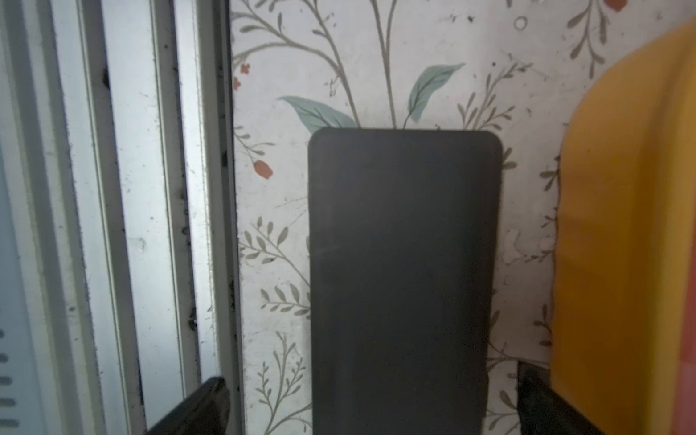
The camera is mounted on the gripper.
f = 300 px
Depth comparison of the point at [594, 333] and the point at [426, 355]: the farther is the point at [426, 355].
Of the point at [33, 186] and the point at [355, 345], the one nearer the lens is the point at [355, 345].
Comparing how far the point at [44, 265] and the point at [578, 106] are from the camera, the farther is the point at [44, 265].
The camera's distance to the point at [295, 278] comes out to 5.5 inches.
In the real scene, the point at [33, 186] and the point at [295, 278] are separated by 4.7 inches, point to point.
